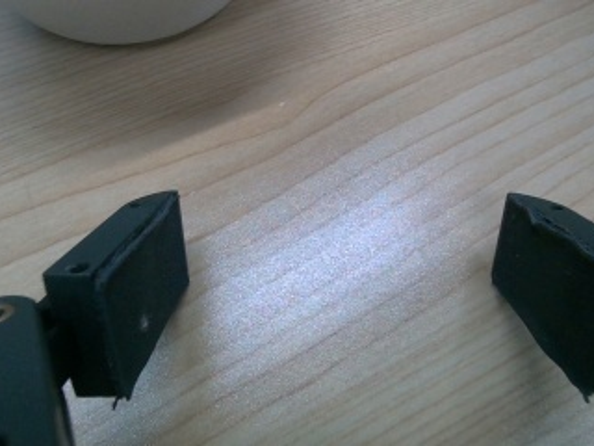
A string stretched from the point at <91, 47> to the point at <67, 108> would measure 1.0 inches.
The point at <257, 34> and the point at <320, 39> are 0.9 inches apart.
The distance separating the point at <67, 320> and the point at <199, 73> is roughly 3.8 inches.
